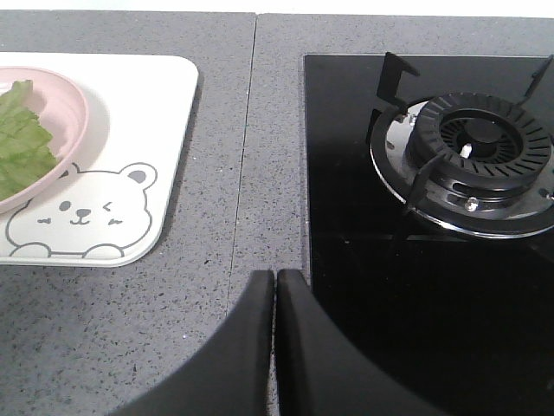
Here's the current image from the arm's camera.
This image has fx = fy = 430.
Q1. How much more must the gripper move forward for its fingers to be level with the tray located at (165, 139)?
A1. 0.306 metres in the pointing direction.

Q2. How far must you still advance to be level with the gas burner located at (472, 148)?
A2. 0.247 metres along the approach axis.

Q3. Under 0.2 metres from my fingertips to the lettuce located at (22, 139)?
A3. No

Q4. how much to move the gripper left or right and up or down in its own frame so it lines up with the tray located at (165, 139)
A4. To line the gripper up with the tray located at (165, 139) in its own frame, it should move 0.104 metres to the left and 0.029 metres down.

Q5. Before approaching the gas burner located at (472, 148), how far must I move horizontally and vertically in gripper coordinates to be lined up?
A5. Move the gripper 0.166 metres to the right and 0.023 metres down.

